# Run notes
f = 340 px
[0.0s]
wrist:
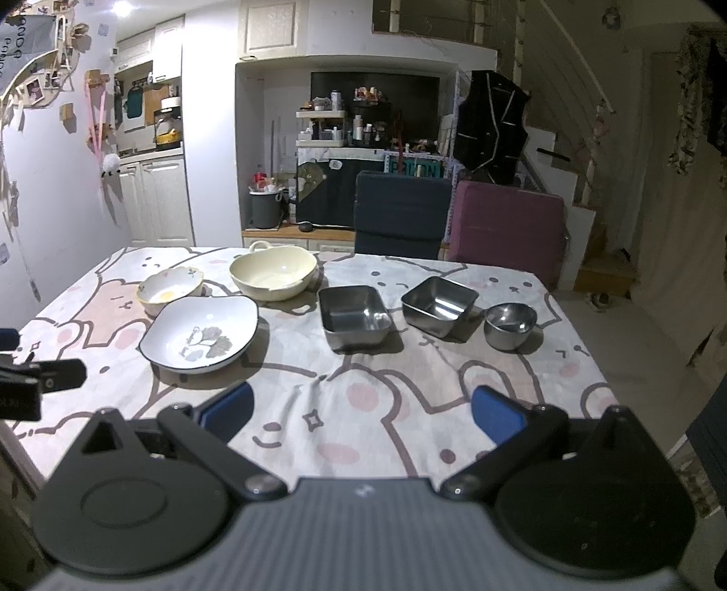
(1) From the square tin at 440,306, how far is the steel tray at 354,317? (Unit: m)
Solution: 0.17 m
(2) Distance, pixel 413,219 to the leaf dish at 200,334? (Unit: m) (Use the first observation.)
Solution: 1.03 m
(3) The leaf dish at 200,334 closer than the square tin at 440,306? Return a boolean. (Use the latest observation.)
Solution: True
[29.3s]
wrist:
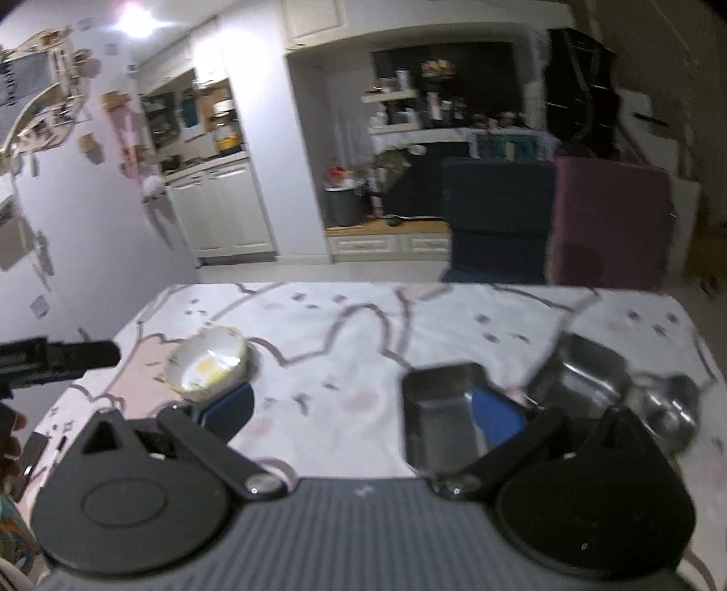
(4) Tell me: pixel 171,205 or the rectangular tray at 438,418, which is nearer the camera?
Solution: The rectangular tray at 438,418
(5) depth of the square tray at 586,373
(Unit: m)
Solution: 0.37 m
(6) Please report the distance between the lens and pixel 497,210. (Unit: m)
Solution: 1.04 m
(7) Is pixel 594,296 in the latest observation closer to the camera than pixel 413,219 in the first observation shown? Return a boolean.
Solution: True
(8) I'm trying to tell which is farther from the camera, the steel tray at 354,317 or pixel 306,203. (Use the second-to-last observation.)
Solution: Pixel 306,203
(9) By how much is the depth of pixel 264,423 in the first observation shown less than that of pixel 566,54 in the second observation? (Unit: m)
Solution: 0.74 m
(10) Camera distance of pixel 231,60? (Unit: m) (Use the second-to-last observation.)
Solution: 1.64 m
